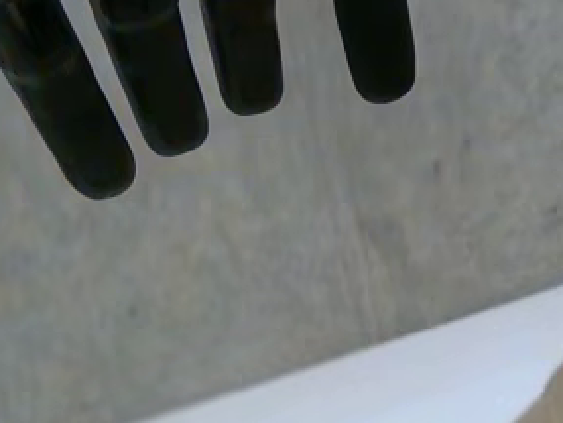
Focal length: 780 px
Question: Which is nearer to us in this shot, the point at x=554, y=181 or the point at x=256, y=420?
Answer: the point at x=256, y=420

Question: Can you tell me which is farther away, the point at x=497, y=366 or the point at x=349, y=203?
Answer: the point at x=349, y=203

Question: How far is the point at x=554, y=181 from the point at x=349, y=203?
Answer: roughly 21.4 cm

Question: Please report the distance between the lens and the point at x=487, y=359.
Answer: roughly 60.8 cm

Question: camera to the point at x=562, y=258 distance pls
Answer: roughly 76.9 cm

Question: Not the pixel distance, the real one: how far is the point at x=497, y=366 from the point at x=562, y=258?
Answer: roughly 23.0 cm

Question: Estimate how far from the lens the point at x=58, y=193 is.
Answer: roughly 68.5 cm

